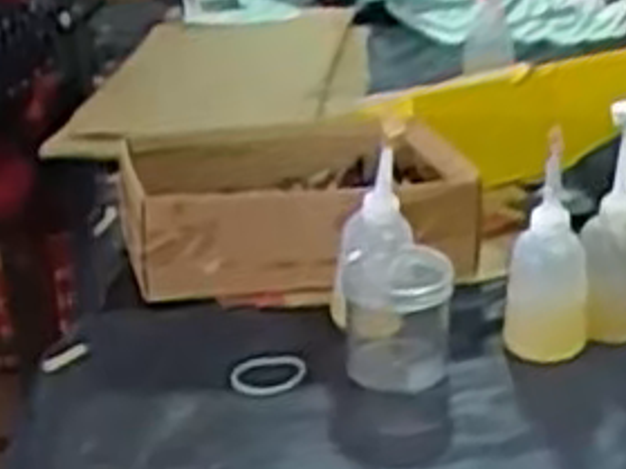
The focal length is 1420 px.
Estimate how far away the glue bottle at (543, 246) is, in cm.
113.4
